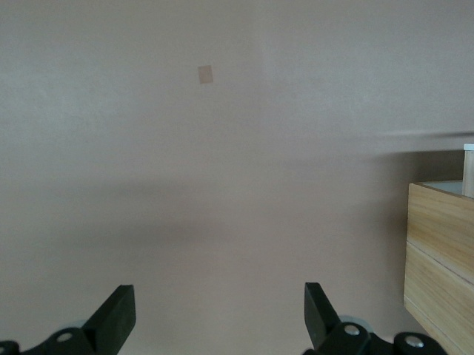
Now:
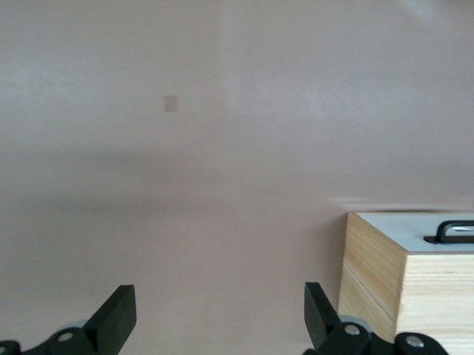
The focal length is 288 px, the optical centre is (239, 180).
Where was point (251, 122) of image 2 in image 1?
[293, 88]
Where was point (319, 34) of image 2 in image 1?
out of view
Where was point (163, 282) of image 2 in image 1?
[206, 272]
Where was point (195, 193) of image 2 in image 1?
[236, 171]
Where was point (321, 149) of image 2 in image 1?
[374, 112]
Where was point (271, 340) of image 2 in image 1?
hidden
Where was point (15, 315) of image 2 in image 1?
[56, 313]
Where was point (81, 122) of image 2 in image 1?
[113, 102]
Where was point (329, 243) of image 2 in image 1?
[388, 220]
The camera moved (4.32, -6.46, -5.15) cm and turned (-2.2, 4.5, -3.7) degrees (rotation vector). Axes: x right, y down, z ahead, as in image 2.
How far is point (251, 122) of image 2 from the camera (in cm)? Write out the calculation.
Same point in image 1: (293, 88)
Lens distortion: small
Without the rotation = (293, 88) rotated by (2.2, -4.5, 3.7) degrees = (277, 80)
Shift in y = 80 - 122 = -42 px
Pixels from centre = 80 - 180 = -100 px
Depth = (focal length * move down - pixels from centre * move ahead) / shift = (288 * (-6.46) - (-100) * (-5.15)) / (-42) = (-1860.48 - 515) / (-42) = -2375.48 / (-42) = 56.6 cm
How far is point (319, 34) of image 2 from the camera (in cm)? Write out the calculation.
Same point in image 1: out of view, so can't triangulate
Depth by eye: about 52.8 cm
